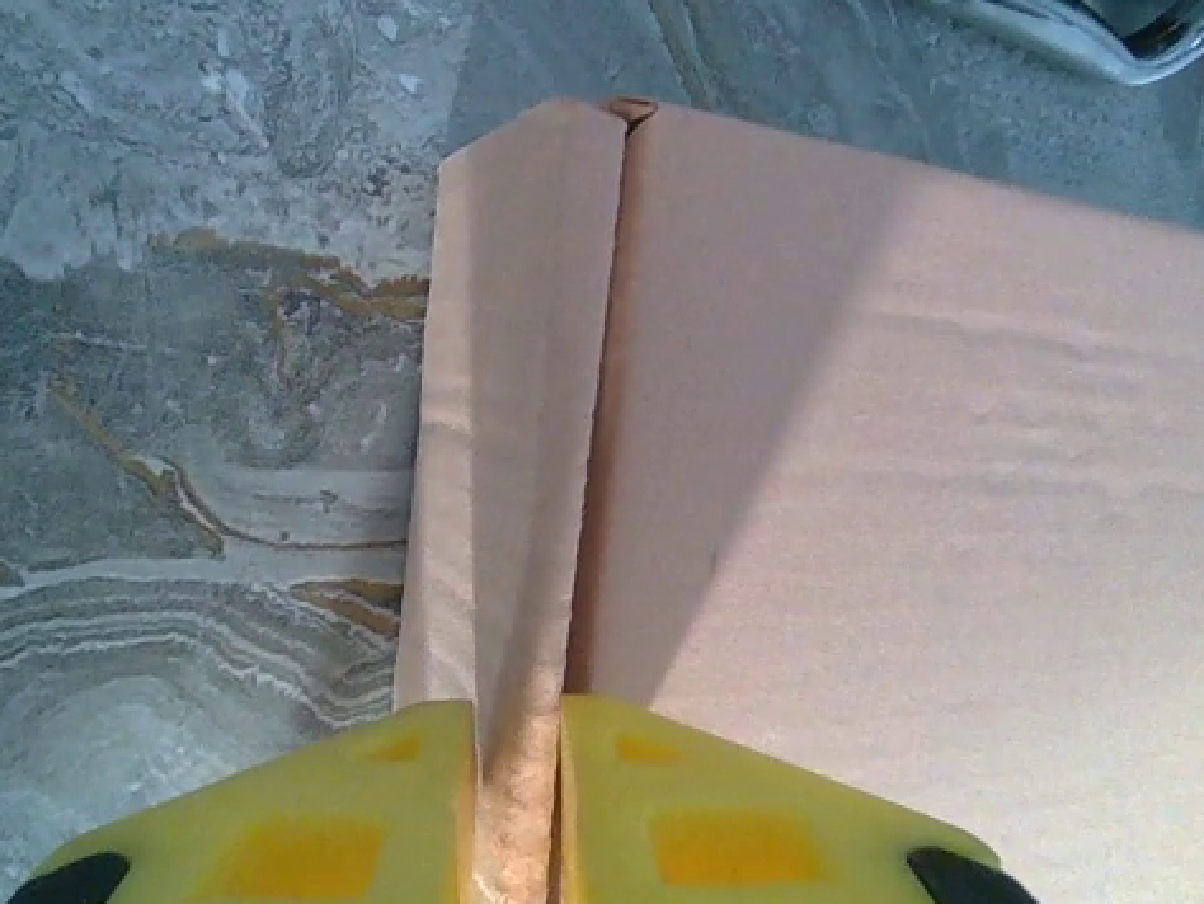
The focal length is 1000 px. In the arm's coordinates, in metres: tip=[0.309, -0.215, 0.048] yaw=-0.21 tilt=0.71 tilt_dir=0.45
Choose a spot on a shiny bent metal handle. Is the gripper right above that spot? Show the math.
Shiny bent metal handle: pixel (1032, 24)
Going straight down, the gripper lands at: (346, 656)
Gap right in the image ≈ 0.135 m
Gap up in the image ≈ 0.098 m
Image right, in the arm's axes = (cos(yaw), sin(yaw)) = (cos(-0.21), sin(-0.21)) = (0.978, -0.208)
Image up, in the arm's axes = (-sin(yaw), cos(yaw)) = (0.208, 0.978)
Move = gap right · image right + gap up · image up = 0.135 · (0.978, -0.208) + 0.098 · (0.208, 0.978) = (0.152, 0.068) m
New position = tip + move = (0.309, -0.215) + (0.152, 0.068) = (0.461, -0.147) m
Length of the move = √(0.152² + 0.068²) = 0.167 m
Lined up (within 0.02 m)? 0.167 ≥ 0.02, so no
